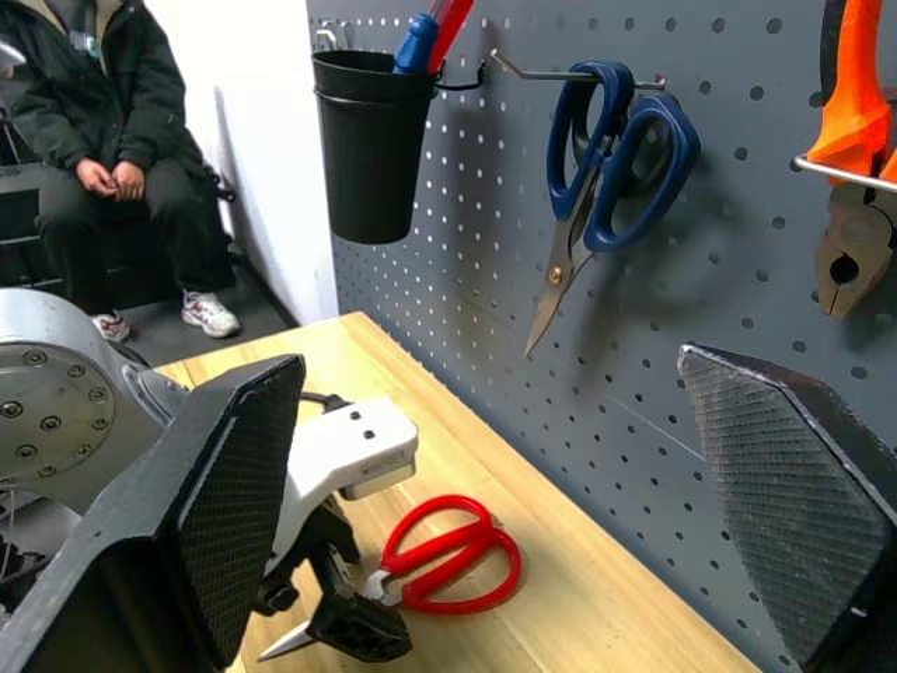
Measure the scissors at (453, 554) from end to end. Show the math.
Actual size ≈ 9.5 cm
Edges: (386, 544), (522, 566)
Size in the image = √((522 - 386)² + (566 - 544)²) = 138 px
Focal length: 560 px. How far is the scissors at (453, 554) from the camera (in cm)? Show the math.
Distance = focal length × actual size / size in the image = 560 × 9.5 / 138 = 38.6 cm
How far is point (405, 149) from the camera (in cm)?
36.9
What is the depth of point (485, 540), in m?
0.39
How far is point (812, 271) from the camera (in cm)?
23.1
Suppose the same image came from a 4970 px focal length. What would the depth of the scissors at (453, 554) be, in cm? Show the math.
Distance = focal length × actual size / size in the image = 4970 × 9.5 / 138 = 342.1 cm
